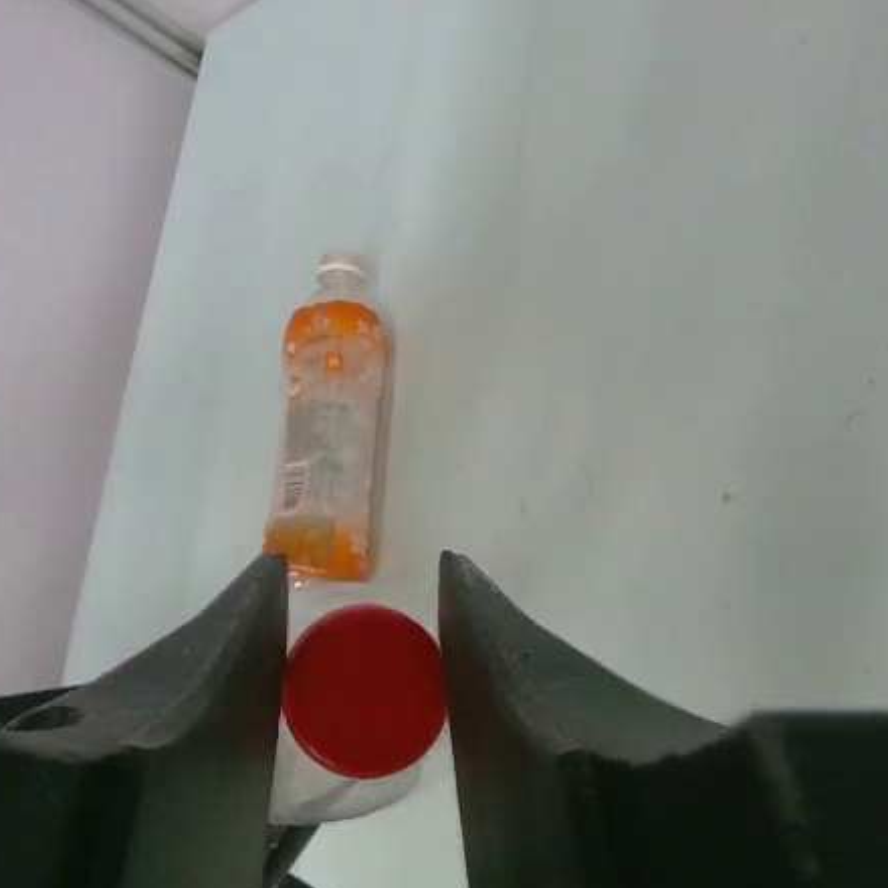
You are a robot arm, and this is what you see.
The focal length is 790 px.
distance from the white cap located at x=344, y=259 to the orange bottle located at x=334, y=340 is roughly 6.7 centimetres
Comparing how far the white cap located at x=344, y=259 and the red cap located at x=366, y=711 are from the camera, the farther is the white cap.
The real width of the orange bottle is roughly 5.4 centimetres.
